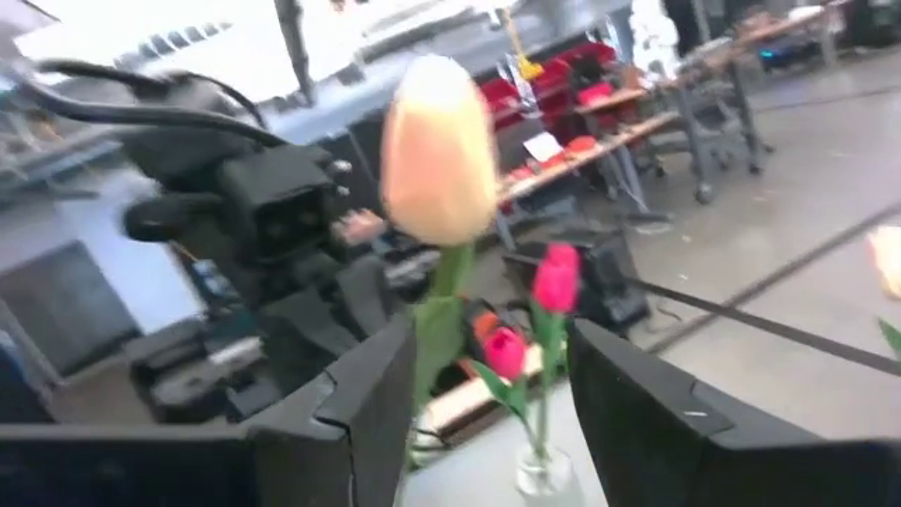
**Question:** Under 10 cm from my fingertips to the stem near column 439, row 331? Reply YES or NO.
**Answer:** YES.

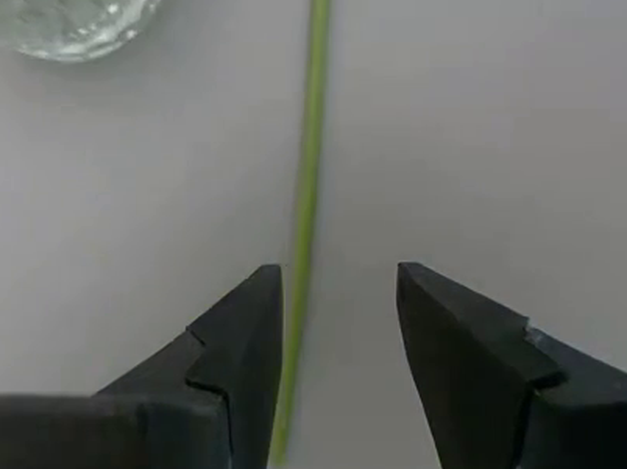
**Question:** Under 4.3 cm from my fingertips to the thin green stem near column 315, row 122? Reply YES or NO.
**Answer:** NO.

